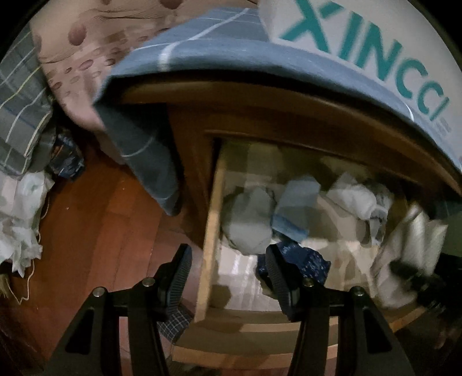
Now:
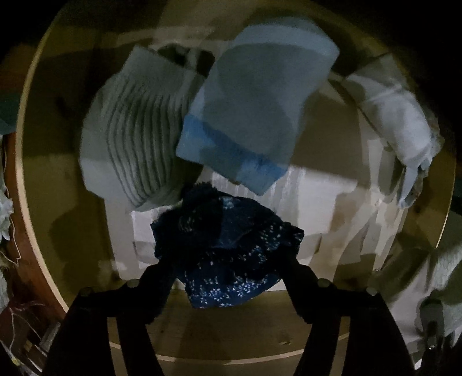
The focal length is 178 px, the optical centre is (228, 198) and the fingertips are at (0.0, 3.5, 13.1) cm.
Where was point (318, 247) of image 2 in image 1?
[330, 278]
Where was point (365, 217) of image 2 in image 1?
[355, 258]
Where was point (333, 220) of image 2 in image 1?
[335, 263]
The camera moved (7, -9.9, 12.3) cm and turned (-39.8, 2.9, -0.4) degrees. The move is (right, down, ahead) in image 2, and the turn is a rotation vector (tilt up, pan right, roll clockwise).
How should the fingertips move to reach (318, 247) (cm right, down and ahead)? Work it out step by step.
Match in image 1: (330, 278)
Lens distortion: too large to triangulate
Depth ≈ 16.1 cm
Right of the camera ≈ 9.2 cm
Down from the camera ≈ 5.0 cm
Offset = (right, down, depth) − fingertips = (9.2, 5.0, 16.1) − (0.0, 3.5, 13.1) = (9.2, 1.5, 3.0) cm
Would the fingertips close on that exact spot? no
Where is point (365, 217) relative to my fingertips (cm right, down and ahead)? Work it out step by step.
Match in image 1: (355, 258)
Lens distortion: too large to triangulate
Depth ≈ 15.7 cm
Right of the camera ≈ 15.6 cm
Down from the camera ≈ 2.1 cm
Offset = (right, down, depth) − fingertips = (15.6, 2.1, 15.7) − (0.0, 3.5, 13.1) = (15.6, -1.4, 2.6) cm
Would the fingertips close on that exact spot? no
